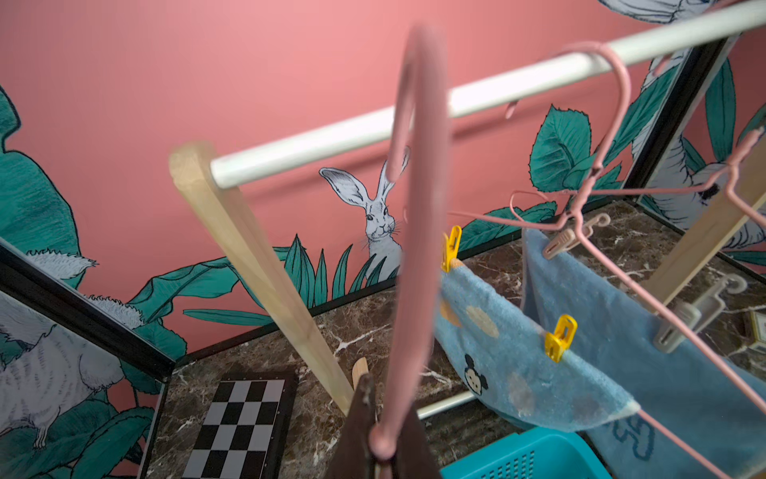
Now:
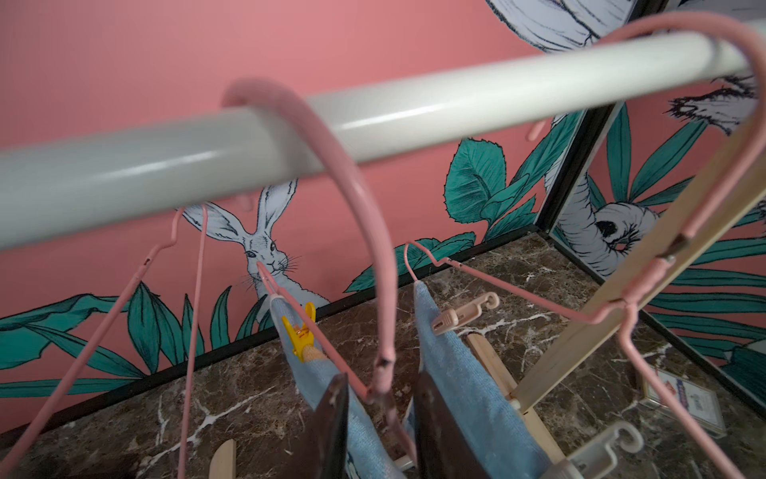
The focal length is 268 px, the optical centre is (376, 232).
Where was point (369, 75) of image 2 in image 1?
[474, 61]
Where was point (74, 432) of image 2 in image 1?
[249, 349]
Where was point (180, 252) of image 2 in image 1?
[324, 214]
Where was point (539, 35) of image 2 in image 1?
[631, 4]
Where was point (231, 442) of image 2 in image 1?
[364, 359]
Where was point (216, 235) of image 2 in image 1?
[349, 200]
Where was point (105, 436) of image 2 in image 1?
[270, 352]
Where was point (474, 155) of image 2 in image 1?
[560, 125]
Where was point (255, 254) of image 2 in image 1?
[372, 217]
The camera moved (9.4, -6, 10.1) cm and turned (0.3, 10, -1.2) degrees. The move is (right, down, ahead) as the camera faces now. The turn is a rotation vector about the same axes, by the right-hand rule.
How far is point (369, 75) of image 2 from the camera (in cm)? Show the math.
In image 1: (474, 61)
Lens distortion: small, but non-square pixels can throw off triangulation
Depth ~ 34.7 cm
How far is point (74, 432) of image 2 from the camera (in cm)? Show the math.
In image 1: (249, 349)
Lens distortion: small, but non-square pixels can throw off triangulation
Depth ~ 40.6 cm
